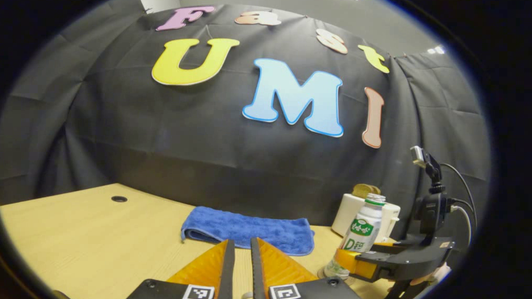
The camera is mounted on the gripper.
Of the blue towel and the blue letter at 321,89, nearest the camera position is the blue towel.
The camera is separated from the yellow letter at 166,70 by 20.1 inches.
